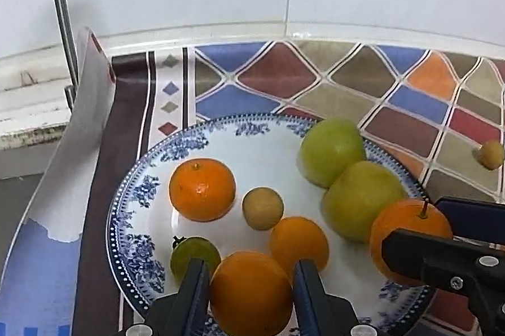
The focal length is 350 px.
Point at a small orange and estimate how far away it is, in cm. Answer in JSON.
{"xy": [202, 185], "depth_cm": 20.8}
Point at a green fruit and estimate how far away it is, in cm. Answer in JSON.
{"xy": [334, 145], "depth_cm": 22.7}
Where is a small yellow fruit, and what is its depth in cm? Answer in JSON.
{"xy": [262, 206], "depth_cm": 21.1}
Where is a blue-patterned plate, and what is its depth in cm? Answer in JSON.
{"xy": [259, 145], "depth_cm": 28.2}
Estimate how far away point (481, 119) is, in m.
0.359
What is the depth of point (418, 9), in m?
0.388
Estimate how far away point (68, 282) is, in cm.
19.4
